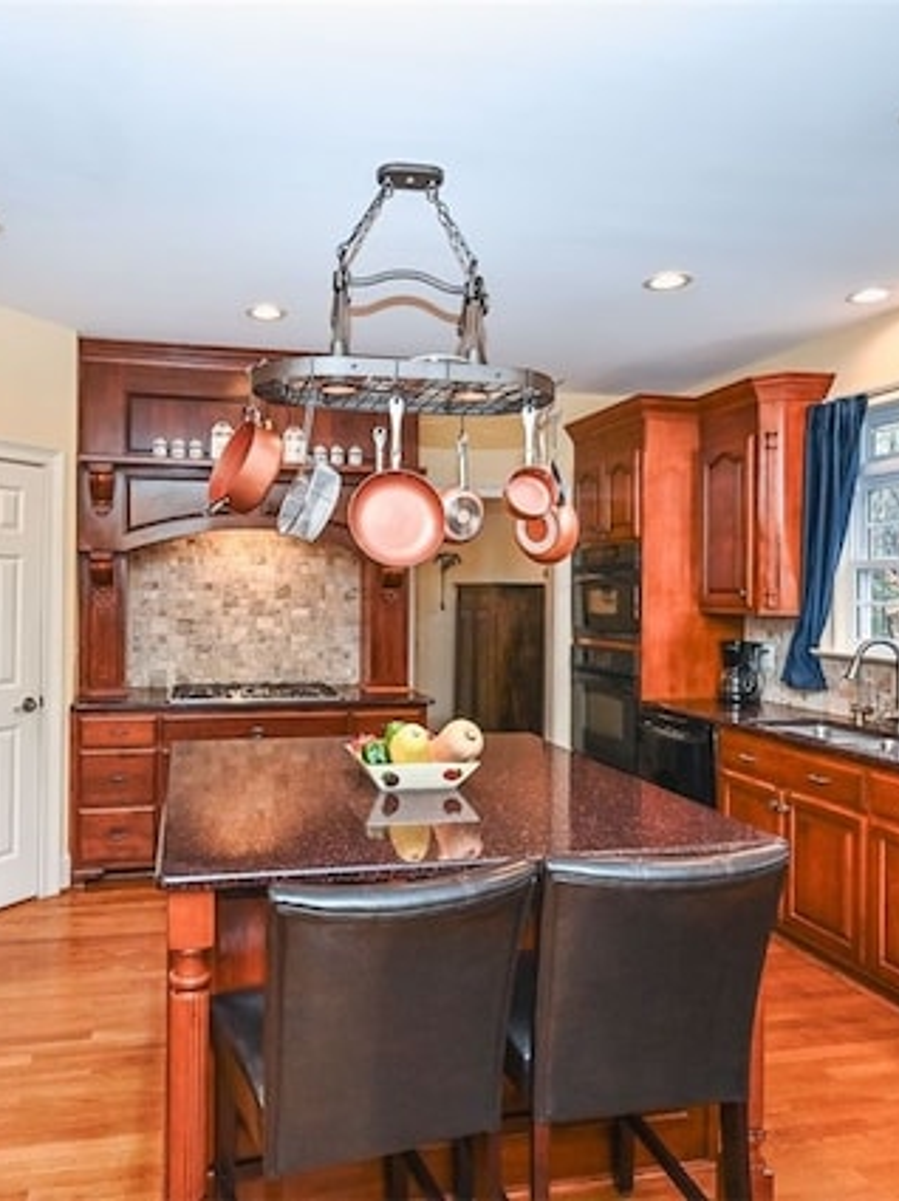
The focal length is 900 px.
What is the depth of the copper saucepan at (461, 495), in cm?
268.0
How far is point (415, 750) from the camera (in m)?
2.35
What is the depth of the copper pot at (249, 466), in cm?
218.6
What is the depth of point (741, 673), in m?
4.48
